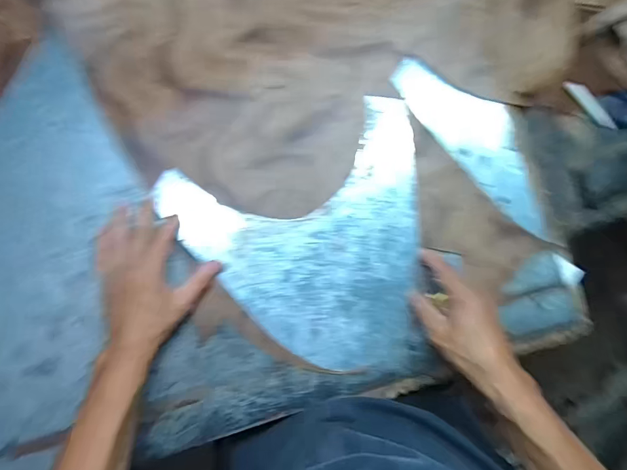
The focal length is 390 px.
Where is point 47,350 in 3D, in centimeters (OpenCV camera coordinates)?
(-28.6, 12.4, 41.4)

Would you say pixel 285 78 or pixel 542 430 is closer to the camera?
pixel 542 430

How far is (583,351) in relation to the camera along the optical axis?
1439mm

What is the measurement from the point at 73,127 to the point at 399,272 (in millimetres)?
404

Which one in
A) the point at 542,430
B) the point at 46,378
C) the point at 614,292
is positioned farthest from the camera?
the point at 614,292

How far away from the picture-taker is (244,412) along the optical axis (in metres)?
0.434

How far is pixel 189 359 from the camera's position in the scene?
0.428 m

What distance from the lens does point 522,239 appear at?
0.468 m

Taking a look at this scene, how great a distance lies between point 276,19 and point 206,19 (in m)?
0.081

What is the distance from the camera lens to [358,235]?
45.7 cm

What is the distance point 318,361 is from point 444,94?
0.361 meters

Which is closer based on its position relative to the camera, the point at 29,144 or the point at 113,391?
the point at 113,391

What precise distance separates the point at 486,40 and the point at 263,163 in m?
0.324

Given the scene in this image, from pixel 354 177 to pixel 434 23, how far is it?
0.738ft

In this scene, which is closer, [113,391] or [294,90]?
[113,391]

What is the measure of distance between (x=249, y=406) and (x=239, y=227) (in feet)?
0.666

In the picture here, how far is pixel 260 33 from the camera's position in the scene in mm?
450

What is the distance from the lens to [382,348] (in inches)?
17.60

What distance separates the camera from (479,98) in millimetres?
492

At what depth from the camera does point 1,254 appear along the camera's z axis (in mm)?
412

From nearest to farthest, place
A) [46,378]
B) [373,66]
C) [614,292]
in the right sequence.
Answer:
[46,378], [373,66], [614,292]

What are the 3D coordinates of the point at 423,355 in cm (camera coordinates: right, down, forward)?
(12.9, 14.1, 45.5)

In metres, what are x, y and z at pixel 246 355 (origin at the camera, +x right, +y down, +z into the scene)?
(-0.076, 0.136, 0.439)
